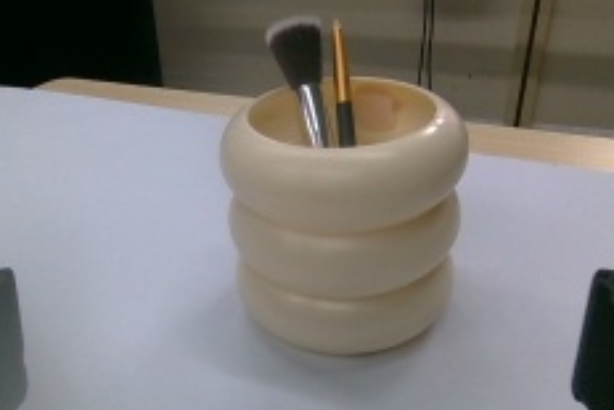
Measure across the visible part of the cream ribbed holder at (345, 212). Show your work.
Real span ≈ 9.3 cm
Edge pixels: (232, 231), (455, 203)
Span in the image = sqrt((455 - 232)^2 + (231 - 203)^2) = 225 px
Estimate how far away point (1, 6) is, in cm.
104.6
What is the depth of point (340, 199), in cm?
20.6
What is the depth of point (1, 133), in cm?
52.8
